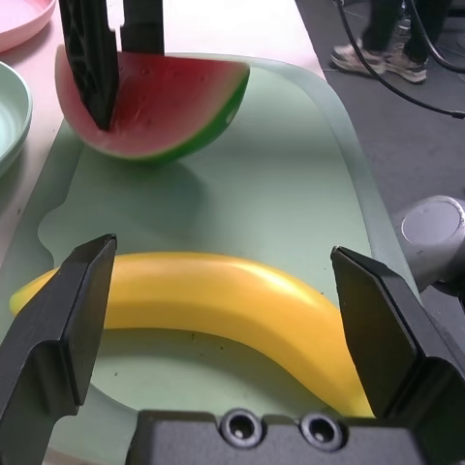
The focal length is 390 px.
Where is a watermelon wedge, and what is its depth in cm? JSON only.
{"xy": [176, 104], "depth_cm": 20.8}
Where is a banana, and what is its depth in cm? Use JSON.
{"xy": [247, 302], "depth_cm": 14.9}
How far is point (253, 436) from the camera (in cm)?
5.8
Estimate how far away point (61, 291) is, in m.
0.090
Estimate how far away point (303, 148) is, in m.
0.276
